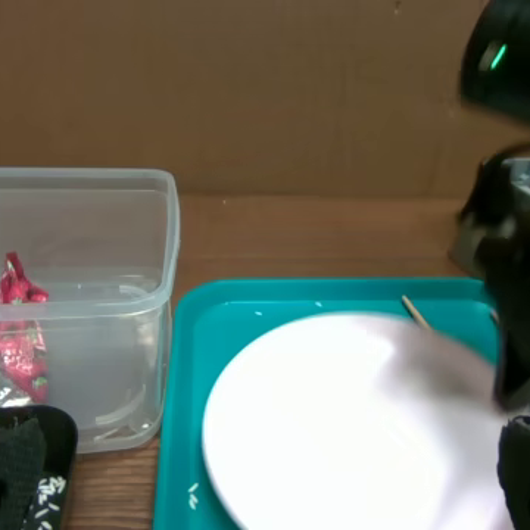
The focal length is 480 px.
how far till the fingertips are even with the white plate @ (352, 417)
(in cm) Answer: 15.9
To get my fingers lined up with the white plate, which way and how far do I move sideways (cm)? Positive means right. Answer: 5.0
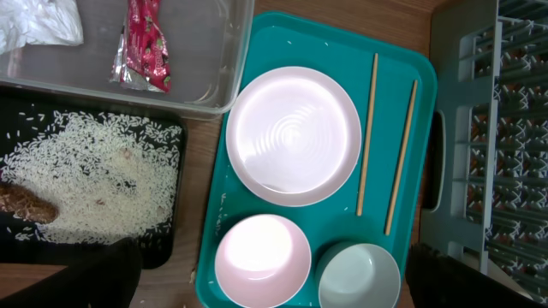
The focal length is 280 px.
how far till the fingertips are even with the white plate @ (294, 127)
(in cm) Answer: 29.2
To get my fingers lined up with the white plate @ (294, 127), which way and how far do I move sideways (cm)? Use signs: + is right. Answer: 2.6
